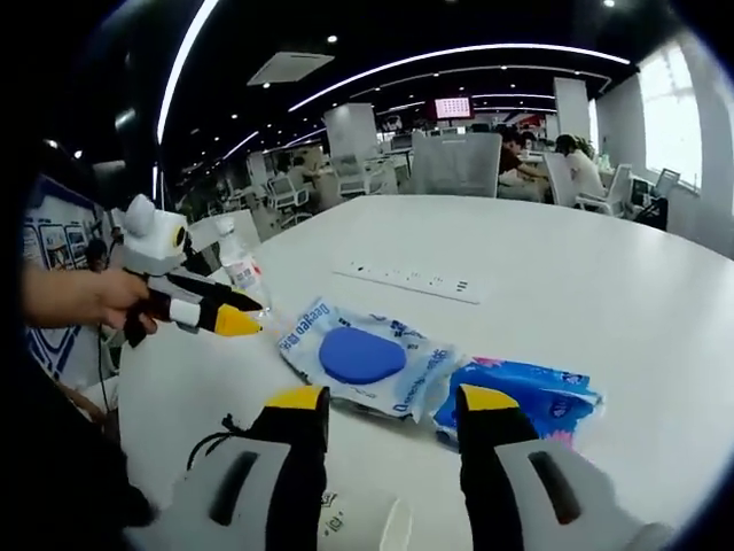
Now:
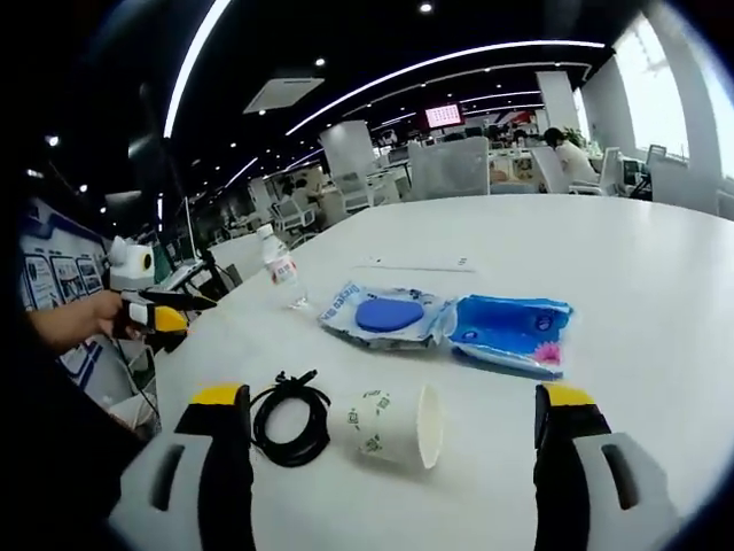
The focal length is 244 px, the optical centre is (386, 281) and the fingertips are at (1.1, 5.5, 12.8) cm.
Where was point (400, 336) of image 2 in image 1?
[372, 401]
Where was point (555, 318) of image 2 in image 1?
[575, 405]
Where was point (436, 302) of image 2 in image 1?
[423, 348]
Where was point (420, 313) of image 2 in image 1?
[400, 363]
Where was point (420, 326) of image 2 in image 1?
[398, 385]
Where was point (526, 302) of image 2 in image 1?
[541, 378]
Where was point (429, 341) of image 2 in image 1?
[407, 418]
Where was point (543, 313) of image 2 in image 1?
[561, 399]
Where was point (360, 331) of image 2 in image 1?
[323, 375]
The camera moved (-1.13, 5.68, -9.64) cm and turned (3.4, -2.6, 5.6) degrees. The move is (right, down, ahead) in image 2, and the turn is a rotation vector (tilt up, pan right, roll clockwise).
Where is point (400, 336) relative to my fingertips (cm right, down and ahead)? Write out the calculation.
In image 1: (372, 401)
Lens distortion: too large to triangulate
Depth by eye ≈ 30.3 cm
Right of the camera ≈ 1.9 cm
Down from the camera ≈ 7.1 cm
Offset = (right, down, depth) − fingertips = (1.9, 7.1, 30.3) − (1.1, 5.5, 12.8) = (0.8, 1.6, 17.5) cm
Would closing now pinch that exact spot? no
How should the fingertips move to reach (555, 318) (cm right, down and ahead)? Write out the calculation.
In image 1: (575, 405)
Lens distortion: too large to triangulate
Depth by eye ≈ 21.6 cm
Right of the camera ≈ 18.4 cm
Down from the camera ≈ 4.1 cm
Offset = (right, down, depth) − fingertips = (18.4, 4.1, 21.6) − (1.1, 5.5, 12.8) = (17.3, -1.4, 8.8) cm
Would closing now pinch that exact spot? no
